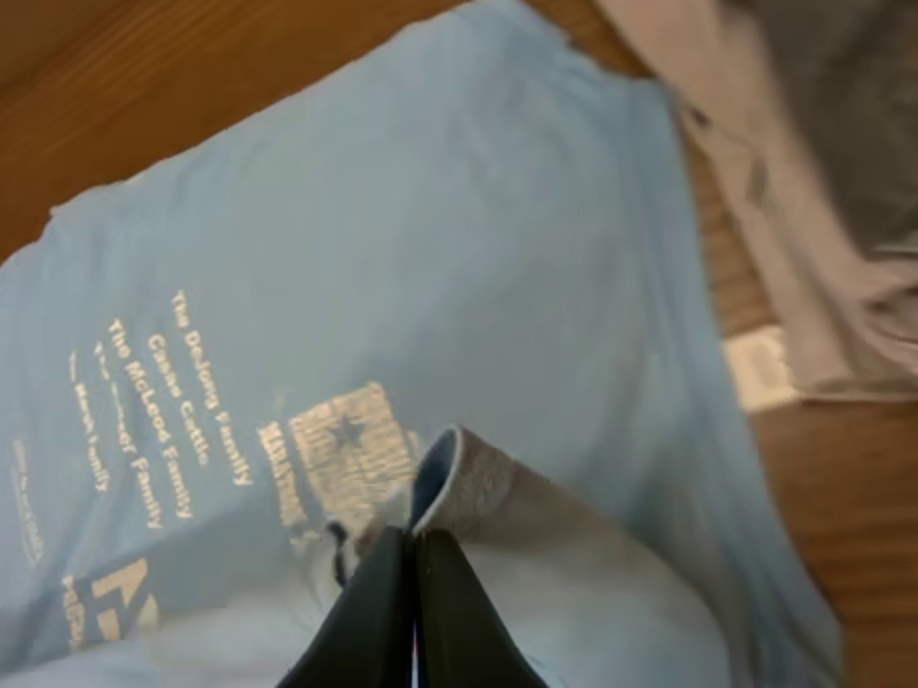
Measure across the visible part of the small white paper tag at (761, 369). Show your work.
Real size ≈ 2.7 cm
Opposite edges: (751, 333), (773, 407)
Apparent size = √((773 − 751)² + (407 − 333)²) = 77 px
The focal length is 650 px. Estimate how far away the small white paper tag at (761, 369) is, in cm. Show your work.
Distance from the camera = focal length × real size / apparent size = 650 × 2.7 / 77 = 22.8 cm
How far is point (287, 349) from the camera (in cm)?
31.8
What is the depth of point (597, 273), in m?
0.261
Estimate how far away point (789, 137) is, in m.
0.200
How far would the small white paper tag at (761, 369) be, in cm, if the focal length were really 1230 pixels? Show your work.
Distance from the camera = focal length × real size / apparent size = 1230 × 2.7 / 77 = 43.1 cm
